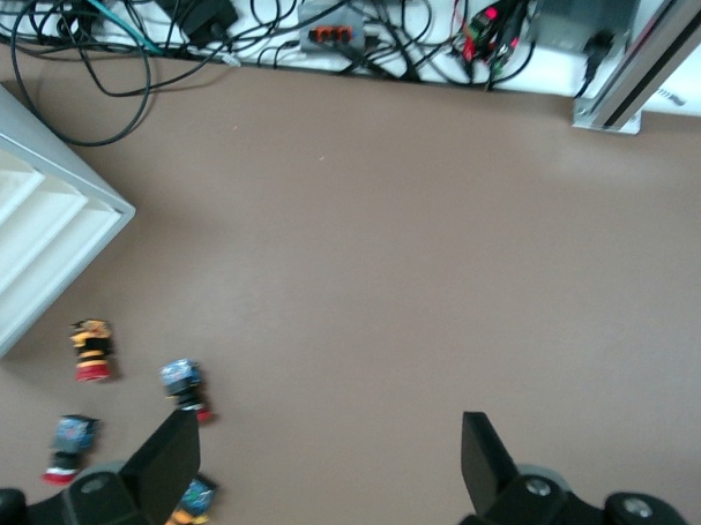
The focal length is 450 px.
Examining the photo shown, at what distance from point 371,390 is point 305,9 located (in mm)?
525

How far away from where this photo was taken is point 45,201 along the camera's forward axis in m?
0.522

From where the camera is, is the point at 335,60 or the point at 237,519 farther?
the point at 335,60

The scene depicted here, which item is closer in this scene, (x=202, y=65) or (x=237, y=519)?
(x=237, y=519)

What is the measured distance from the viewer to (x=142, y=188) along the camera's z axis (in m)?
0.637

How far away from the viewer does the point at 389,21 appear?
0.624 m

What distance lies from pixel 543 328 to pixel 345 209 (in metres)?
0.287

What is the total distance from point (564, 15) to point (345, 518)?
26.23 inches

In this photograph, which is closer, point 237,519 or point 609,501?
point 609,501

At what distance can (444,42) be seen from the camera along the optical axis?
0.618 meters

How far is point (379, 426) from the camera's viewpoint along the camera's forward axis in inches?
20.95

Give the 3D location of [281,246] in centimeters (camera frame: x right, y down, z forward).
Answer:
(-9.1, -2.1, 59.3)

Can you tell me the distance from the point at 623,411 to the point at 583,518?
1.616ft

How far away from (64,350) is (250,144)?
0.376 meters

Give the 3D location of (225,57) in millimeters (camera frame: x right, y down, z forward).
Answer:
(-183, -302, 661)

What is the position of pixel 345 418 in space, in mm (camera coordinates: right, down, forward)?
(-5, 189, 539)

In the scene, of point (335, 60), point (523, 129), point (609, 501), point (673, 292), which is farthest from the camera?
point (335, 60)

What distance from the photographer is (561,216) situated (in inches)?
21.82

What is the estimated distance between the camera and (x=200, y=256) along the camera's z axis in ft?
1.984

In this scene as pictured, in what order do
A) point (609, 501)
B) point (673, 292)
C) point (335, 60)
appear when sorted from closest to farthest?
point (609, 501)
point (673, 292)
point (335, 60)

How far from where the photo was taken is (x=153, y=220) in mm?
625

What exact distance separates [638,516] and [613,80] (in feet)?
1.701

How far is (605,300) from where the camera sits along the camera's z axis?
52.8cm
